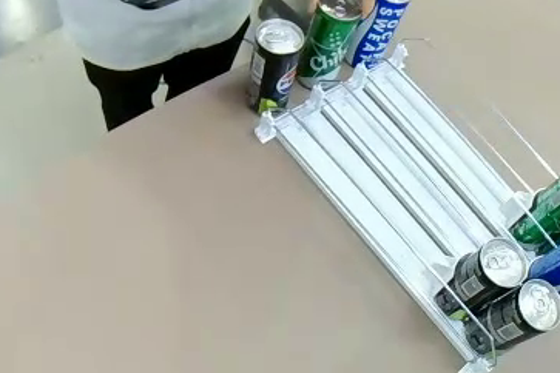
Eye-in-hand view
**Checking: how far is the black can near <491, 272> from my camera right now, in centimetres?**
51.6

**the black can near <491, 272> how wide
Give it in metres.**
0.051

